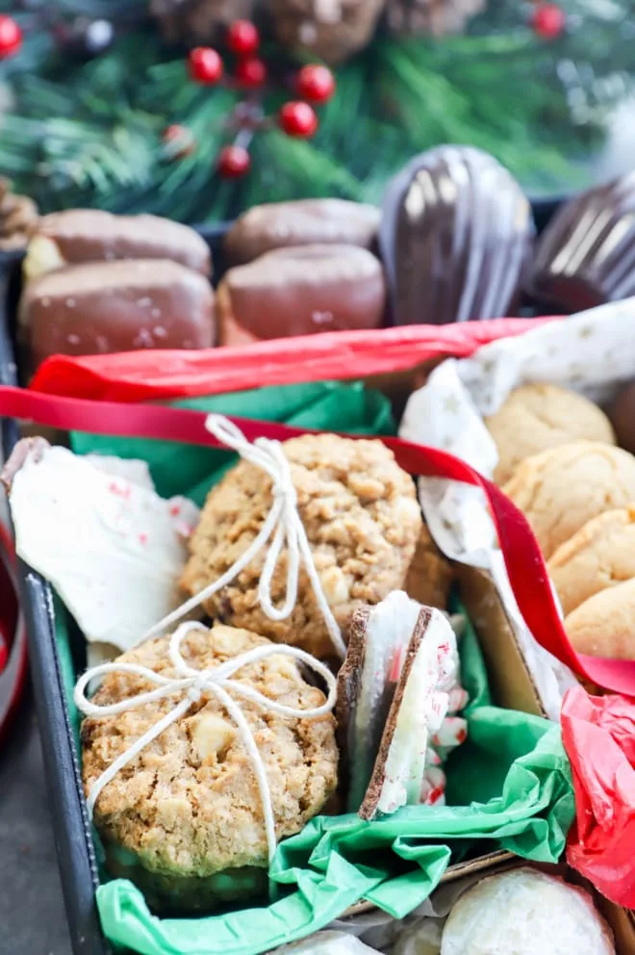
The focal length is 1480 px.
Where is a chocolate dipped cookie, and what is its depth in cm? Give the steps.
Location: (116, 309)
Edge pixels: (18, 317), (213, 301)
Span in the image = √((213 - 18)² + (317 - 301)²) = 196 px
Real span ≈ 5.9 cm
Distance = focal length · real span / span in the image = 1480 · 5.9 / 196 = 44.6 cm
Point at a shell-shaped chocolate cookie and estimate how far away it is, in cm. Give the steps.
Location: (454, 239)
Edge pixels: (444, 323), (464, 146)
Span in the image = √((464 - 444)² + (323 - 146)²) = 178 px
Real span ≈ 5.8 cm
Distance = focal length · real span / span in the image = 1480 · 5.8 / 178 = 48.2 cm
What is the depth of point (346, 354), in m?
0.43
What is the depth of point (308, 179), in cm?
56.3
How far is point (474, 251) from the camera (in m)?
0.48
